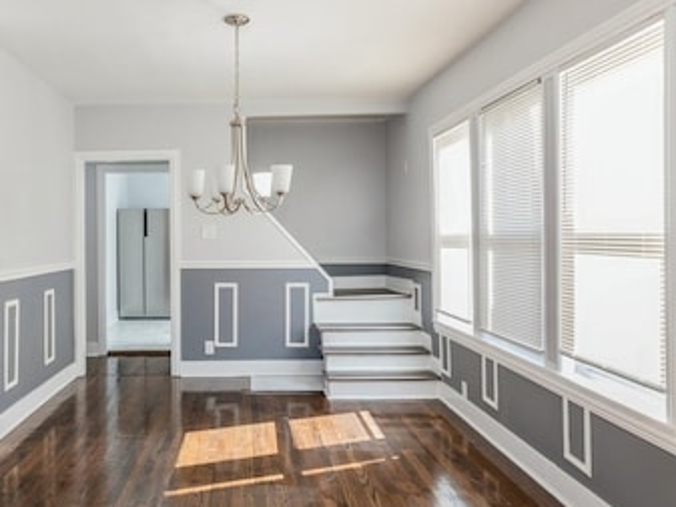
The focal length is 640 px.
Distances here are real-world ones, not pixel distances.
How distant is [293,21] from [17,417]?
314 centimetres

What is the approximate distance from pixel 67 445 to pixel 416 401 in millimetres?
2670

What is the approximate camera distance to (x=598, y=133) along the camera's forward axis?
304cm

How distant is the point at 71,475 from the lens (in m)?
3.28

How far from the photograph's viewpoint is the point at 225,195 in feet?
12.1

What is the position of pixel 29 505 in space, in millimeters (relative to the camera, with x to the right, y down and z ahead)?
(-1453, 1196, 2867)

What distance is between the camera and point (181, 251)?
18.8 ft

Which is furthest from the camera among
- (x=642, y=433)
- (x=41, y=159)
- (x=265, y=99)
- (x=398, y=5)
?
(x=265, y=99)

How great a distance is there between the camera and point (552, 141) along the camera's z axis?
11.1 feet

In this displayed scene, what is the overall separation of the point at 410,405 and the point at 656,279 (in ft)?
8.83

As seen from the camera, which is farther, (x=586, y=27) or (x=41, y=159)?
(x=41, y=159)

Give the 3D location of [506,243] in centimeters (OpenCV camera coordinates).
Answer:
(97, -6, 407)

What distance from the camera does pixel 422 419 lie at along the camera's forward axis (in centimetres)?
471

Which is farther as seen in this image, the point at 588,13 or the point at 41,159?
the point at 41,159

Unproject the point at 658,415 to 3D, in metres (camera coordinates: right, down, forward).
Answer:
(1.16, 0.60, 2.66)

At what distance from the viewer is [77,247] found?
5.48 m

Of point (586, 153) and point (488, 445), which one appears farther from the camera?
point (488, 445)

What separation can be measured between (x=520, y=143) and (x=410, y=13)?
0.96 metres

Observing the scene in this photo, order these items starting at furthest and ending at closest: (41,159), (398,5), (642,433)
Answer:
(41,159) > (398,5) > (642,433)

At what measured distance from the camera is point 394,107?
602cm

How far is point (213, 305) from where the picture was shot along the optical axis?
581 centimetres

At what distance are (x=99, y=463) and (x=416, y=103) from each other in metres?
3.97

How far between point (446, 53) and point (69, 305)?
3.66 m
